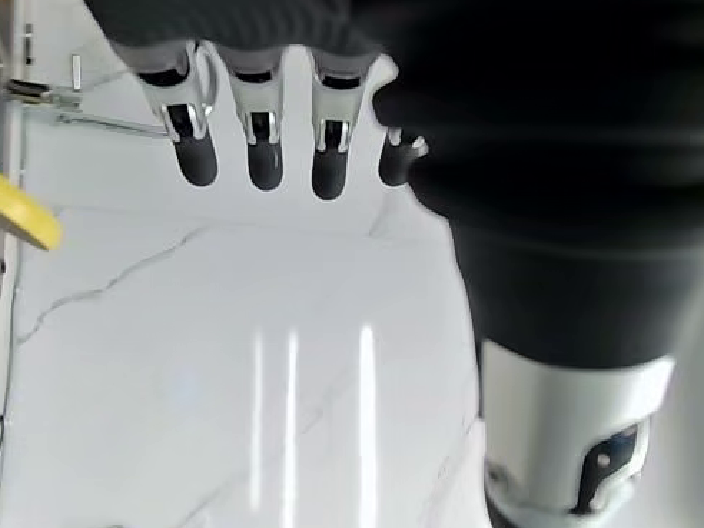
Which is the closer of the two, the spot at pixel [607, 402] or the spot at pixel [123, 348]?
Answer: the spot at pixel [607, 402]
Compared to the spot at pixel [590, 450], how much farther from the lens is the spot at pixel [62, 462]?
Answer: 24.3 inches
Guess how far the spot at pixel [133, 451] is from the lens.
Answer: 29.0 inches
What depth does the camera see the spot at pixel [89, 201] at?
Answer: 29.3 inches
What's the distance to the spot at pixel [212, 235] from the camera position?
Answer: 32.7 inches
